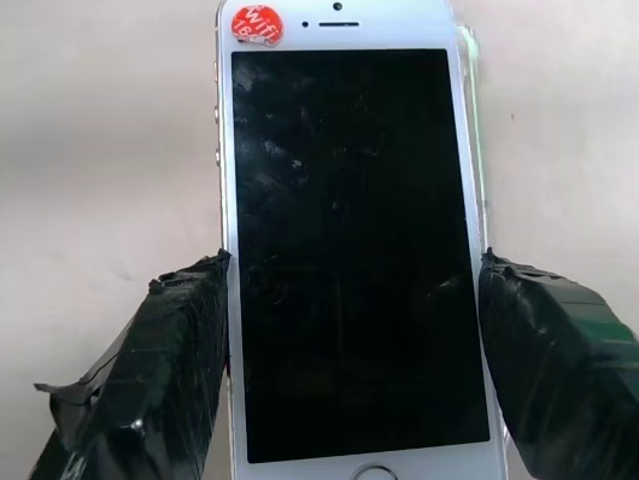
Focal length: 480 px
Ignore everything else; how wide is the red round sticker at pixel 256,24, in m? Somewhere near 0.012 meters.
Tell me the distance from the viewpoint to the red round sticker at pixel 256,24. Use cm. Approximately 10.8 centimeters.
